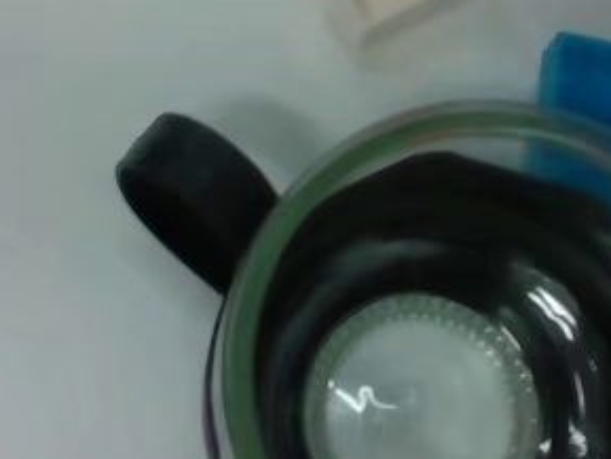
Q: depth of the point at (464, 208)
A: 19.7 centimeters
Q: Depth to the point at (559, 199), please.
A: 19.6 centimeters
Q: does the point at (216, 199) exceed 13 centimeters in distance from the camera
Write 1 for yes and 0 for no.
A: 1
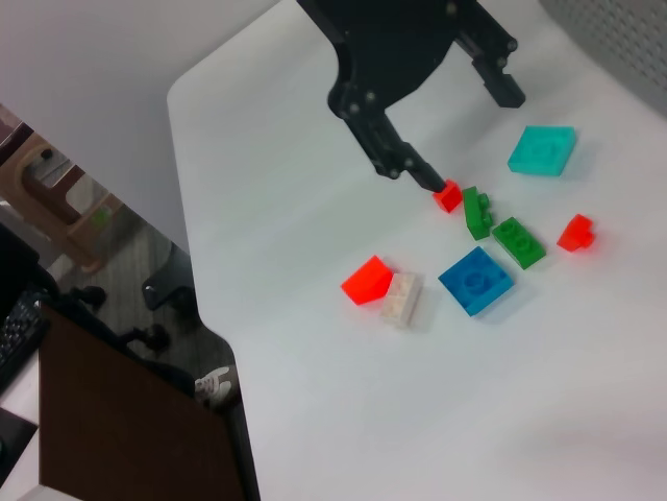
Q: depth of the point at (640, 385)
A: 30.2 centimeters
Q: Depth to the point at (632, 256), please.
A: 33.9 centimeters
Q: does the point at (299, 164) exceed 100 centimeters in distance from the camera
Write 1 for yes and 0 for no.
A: 0
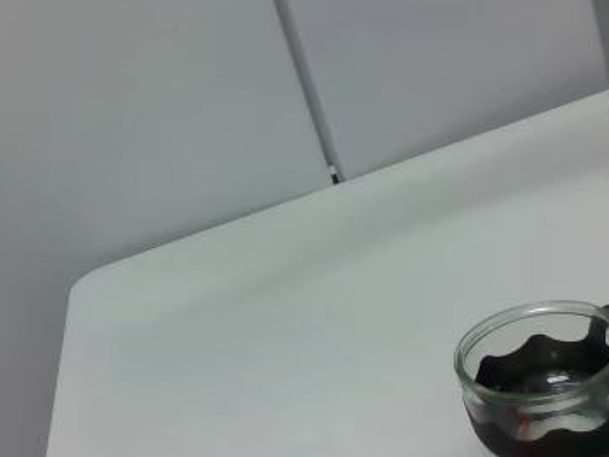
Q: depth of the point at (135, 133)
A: 78.6 centimeters
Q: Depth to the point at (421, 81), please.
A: 79.8 centimeters
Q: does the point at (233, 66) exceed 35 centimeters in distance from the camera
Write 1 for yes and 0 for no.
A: 1
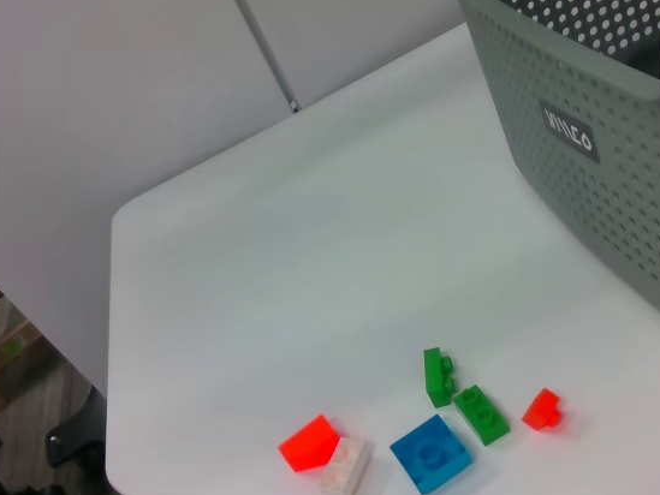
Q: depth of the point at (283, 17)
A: 72.9 centimeters
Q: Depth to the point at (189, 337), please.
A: 56.0 centimeters
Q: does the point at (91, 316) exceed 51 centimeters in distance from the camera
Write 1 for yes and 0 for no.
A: 1
